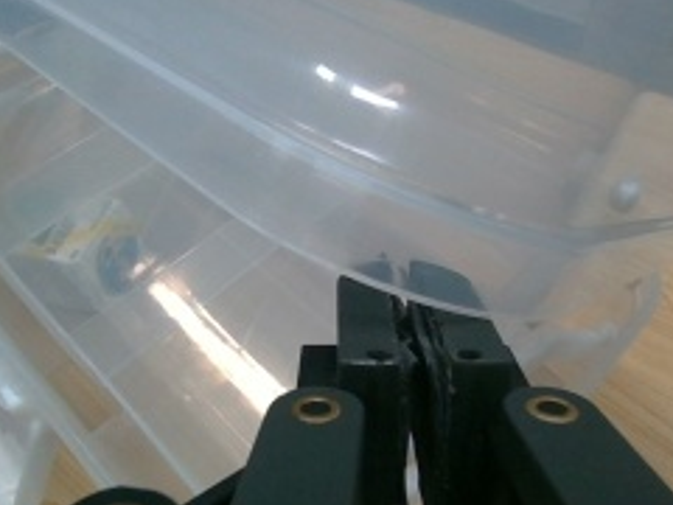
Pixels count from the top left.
Q1. Please report the distance between the lens and the point at column 422, row 259. Answer in cm. Round it. Reply in plain English.
A1. From the viewpoint of this photo, the point at column 422, row 259 is 11 centimetres away.

Q2. I want the one farther from the camera, the point at column 57, row 497 or the point at column 433, row 295. Reply in plain English.
A2. Comparing how far the point at column 57, row 497 and the point at column 433, row 295 are from the camera, the farther is the point at column 57, row 497.

Q3. Say whether the point at column 337, row 380 is located less than 12 centimetres from the camera that shot this. Write 1 for yes and 0 for no.
A3. 1

Q4. From the camera's point of view, is the point at column 365, row 312 more than 20 centimetres away? Write 1 for yes and 0 for no.
A4. 0

Q5. Tell me the distance from the viewpoint to the point at column 637, row 419. Answer in cm. Round it. Reply in plain English.
A5. The depth of the point at column 637, row 419 is 28 centimetres.

Q6. How much distance separates the camera from the point at column 351, row 455, in cm? Round it. Reply in plain English.
A6. The estimated depth of the point at column 351, row 455 from the camera is 6 centimetres.

